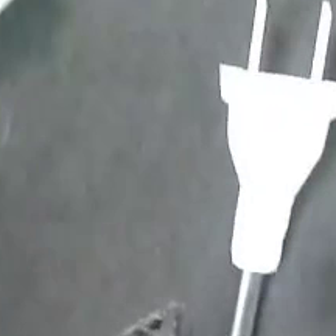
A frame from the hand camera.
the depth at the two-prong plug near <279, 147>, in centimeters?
13.8 cm.
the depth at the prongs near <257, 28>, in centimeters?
14.9 cm.
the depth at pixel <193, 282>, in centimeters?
15.6 cm.
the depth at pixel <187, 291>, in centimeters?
15.6 cm.
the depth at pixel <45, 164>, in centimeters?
16.2 cm.
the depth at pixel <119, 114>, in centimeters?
15.8 cm.
